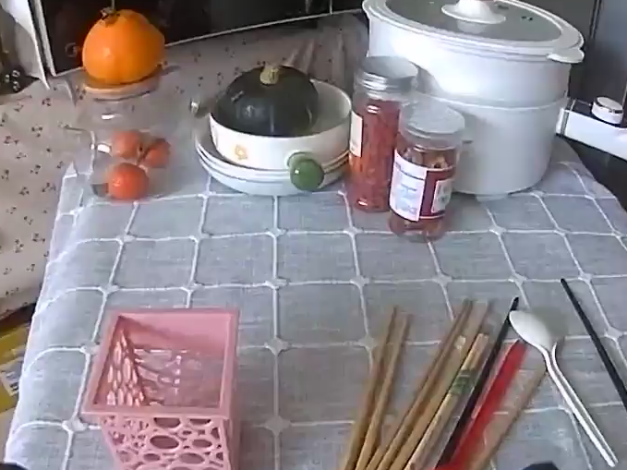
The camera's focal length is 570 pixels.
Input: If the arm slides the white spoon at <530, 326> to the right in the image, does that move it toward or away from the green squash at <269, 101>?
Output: Away from.
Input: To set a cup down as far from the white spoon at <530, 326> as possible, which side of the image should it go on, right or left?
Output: Left.
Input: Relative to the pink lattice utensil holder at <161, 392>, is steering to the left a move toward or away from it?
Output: Toward.
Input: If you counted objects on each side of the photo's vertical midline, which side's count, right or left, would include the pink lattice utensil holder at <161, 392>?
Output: Left.
